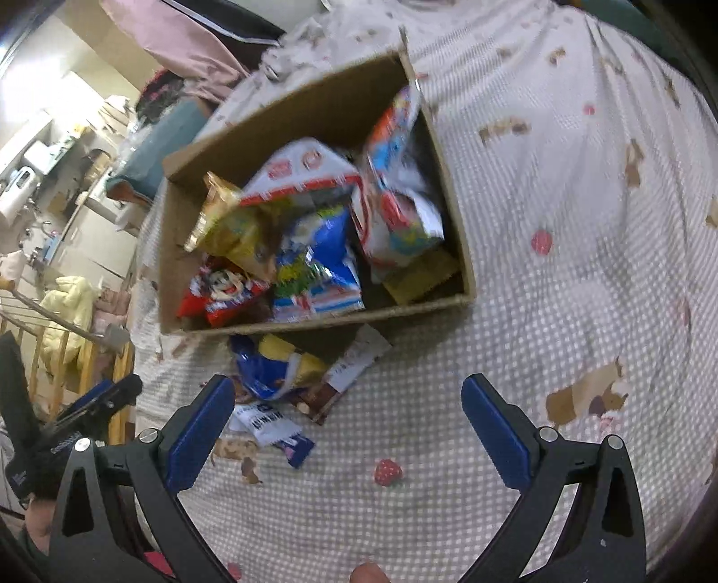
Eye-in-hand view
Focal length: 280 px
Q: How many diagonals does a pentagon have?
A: Five
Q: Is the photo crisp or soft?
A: Somewhat soft and grainy
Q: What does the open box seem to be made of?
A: Brown cardboard
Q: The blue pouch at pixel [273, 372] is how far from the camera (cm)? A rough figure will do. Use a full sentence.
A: Measured from the camera, the blue pouch at pixel [273, 372] is 19 cm away.
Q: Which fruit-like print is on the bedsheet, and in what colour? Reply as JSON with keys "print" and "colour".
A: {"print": "strawberry", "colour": "red"}
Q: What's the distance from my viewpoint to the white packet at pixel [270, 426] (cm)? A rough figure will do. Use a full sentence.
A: Along the camera's viewing axis, the white packet at pixel [270, 426] is 20 cm out.
